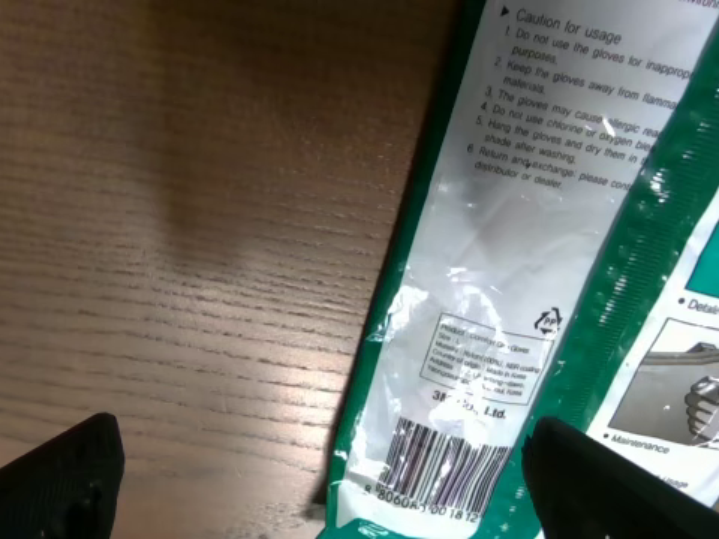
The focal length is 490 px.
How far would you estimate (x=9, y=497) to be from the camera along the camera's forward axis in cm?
6.2

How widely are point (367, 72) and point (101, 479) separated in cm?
10.8

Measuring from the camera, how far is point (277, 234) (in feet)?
0.443

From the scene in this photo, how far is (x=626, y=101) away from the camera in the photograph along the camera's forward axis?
0.396 feet

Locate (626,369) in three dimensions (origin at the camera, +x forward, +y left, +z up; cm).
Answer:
(14.5, -7.6, -2.9)

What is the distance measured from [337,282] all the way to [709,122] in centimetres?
10.0

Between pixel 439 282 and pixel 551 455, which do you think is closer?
pixel 551 455

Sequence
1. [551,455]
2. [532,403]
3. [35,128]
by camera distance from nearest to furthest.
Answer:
1. [551,455]
2. [35,128]
3. [532,403]

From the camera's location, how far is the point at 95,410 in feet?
0.490

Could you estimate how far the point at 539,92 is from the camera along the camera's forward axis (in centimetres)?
12.0

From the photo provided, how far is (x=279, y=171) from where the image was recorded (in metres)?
0.129

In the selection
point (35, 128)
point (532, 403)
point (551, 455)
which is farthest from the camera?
point (532, 403)

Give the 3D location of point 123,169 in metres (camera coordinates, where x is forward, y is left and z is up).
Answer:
(0.125, 0.063, 0.027)

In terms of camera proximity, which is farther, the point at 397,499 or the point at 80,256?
the point at 397,499

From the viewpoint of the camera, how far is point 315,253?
13.8cm

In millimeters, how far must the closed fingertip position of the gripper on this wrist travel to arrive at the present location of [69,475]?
43

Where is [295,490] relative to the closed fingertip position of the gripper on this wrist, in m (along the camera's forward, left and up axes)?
(0.071, 0.013, -0.042)

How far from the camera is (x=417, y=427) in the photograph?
15.0cm

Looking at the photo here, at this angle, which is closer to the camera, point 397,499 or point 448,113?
point 448,113

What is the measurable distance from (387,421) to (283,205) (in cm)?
7.3

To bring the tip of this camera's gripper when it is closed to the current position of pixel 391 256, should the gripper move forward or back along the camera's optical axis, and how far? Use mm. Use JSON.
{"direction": "forward", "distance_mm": 43}

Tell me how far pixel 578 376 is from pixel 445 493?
5.5 cm

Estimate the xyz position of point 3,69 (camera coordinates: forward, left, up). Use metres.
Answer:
(0.114, 0.089, 0.050)

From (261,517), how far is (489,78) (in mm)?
157

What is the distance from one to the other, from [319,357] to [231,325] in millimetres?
29

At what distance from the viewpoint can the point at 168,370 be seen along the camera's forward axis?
5.77 inches

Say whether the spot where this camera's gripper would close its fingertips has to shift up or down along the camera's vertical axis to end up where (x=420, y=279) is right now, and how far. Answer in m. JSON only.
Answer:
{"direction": "up", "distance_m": 0.031}
